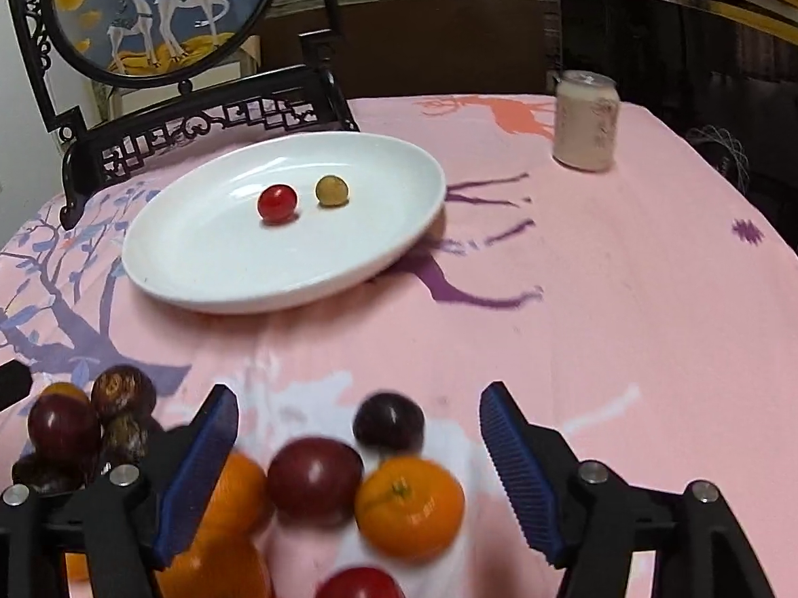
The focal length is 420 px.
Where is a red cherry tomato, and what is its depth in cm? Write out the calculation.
Location: (278, 203)
Endpoints: (277, 184), (277, 225)
Size in pixels = 225 - 184 = 41 px
Actual size ≈ 3.3 cm
Depth = focal length * actual size / size in pixels = 420 * 3.3 / 41 = 33.8 cm
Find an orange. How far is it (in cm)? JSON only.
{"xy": [409, 506], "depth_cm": 12.5}
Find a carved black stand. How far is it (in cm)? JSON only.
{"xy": [204, 125], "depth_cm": 48.4}
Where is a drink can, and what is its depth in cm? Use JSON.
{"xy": [585, 119], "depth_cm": 32.4}
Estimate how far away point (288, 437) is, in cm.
18.8
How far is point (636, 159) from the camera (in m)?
0.36
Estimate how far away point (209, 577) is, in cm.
10.6
